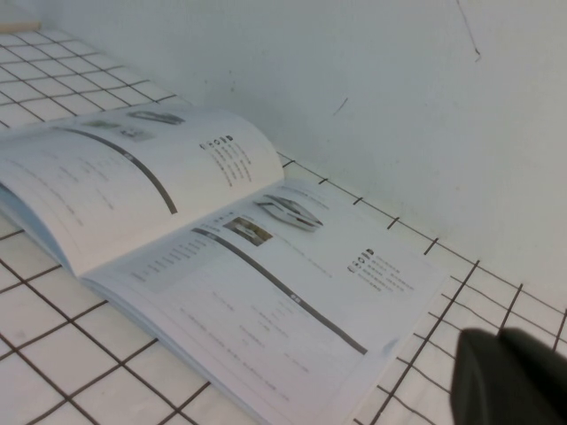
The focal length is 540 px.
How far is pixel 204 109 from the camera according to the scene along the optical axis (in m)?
0.641

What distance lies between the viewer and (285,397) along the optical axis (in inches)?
13.84

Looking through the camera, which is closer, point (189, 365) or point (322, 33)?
point (189, 365)

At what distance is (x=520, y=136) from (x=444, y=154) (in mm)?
75

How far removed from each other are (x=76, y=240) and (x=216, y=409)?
0.541 ft

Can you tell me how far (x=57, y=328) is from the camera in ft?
1.140

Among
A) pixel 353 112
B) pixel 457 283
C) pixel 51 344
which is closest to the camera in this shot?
pixel 51 344

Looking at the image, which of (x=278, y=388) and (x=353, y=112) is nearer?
(x=278, y=388)

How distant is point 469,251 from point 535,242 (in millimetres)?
66

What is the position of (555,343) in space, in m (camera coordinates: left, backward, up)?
(-0.247, -0.492, -0.109)

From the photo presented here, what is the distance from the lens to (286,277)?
0.450 metres

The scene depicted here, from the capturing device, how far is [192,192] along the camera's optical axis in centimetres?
50.1

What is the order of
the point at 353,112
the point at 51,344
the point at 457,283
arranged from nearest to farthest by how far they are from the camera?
the point at 51,344 → the point at 457,283 → the point at 353,112

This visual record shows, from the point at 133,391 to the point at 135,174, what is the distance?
0.686 ft

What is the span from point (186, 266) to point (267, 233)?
0.098 meters

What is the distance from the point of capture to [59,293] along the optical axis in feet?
1.213

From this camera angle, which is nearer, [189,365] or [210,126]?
[189,365]

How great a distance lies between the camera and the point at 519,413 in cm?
8.2

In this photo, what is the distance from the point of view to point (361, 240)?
536 mm

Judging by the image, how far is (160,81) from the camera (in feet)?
2.467

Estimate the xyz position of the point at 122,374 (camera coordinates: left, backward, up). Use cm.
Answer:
(9.8, -33.3, -9.3)

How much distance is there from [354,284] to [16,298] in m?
0.266

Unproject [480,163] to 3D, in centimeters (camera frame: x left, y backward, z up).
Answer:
(-20.0, -54.6, 6.1)
